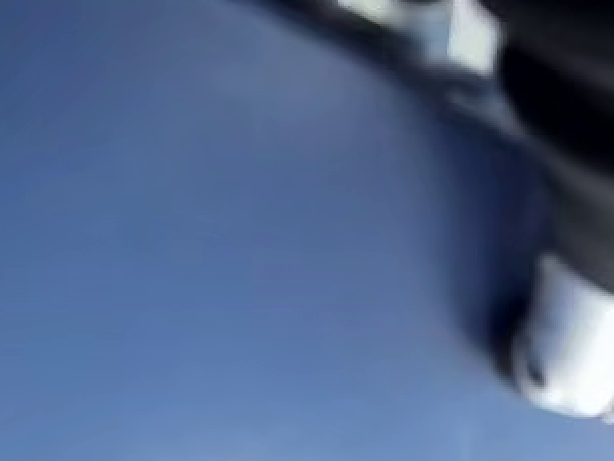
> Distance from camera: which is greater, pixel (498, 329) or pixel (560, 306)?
pixel (498, 329)
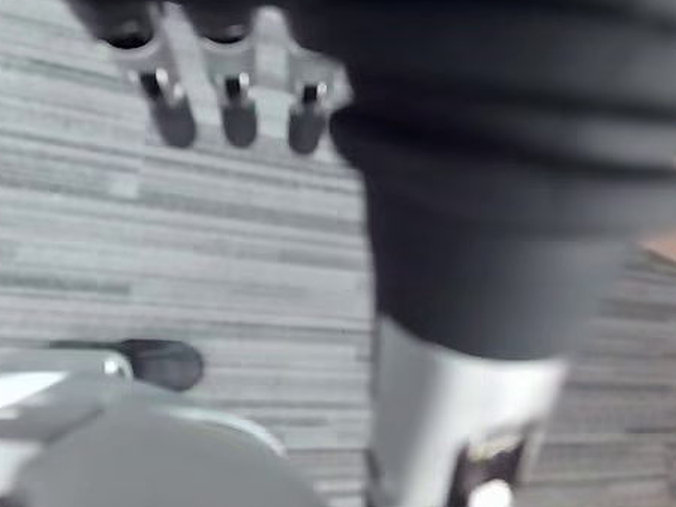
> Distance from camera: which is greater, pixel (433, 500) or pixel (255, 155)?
pixel (255, 155)
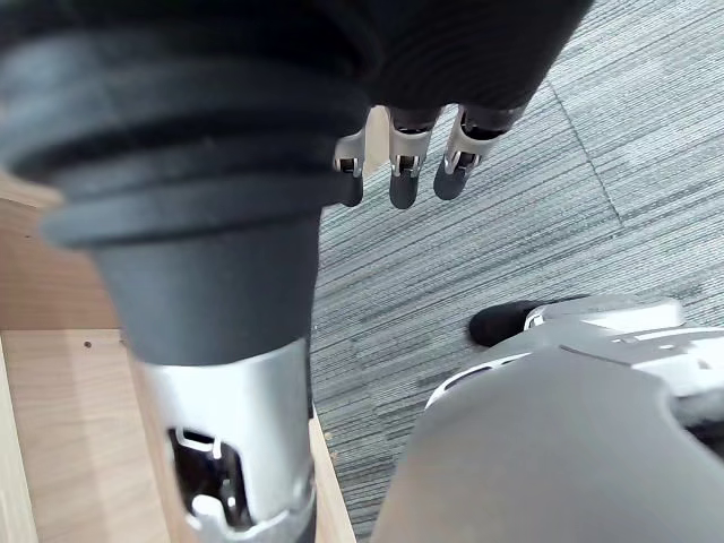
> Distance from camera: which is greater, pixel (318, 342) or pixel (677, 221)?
pixel (318, 342)
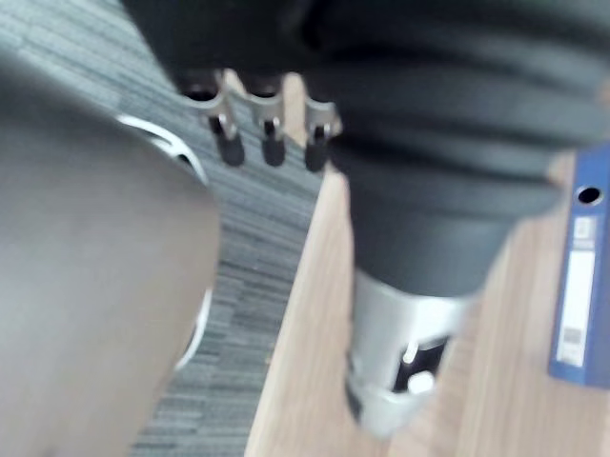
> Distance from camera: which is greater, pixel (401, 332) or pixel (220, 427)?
pixel (220, 427)
